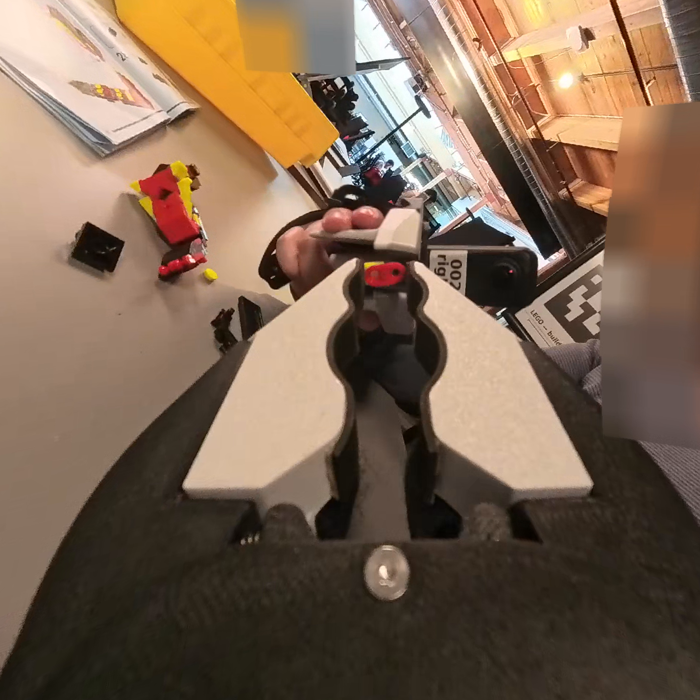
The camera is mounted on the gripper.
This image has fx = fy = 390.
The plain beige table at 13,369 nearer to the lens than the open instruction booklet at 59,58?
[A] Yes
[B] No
[A]
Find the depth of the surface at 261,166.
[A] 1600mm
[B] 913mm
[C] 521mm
[C]
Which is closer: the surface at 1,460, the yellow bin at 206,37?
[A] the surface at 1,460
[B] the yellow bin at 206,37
[A]
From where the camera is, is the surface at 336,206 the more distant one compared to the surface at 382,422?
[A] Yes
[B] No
[B]
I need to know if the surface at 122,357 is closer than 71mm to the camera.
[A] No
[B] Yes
[A]
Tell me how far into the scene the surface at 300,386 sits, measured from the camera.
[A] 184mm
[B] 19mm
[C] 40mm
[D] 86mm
[D]
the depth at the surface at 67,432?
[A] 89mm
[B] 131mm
[B]
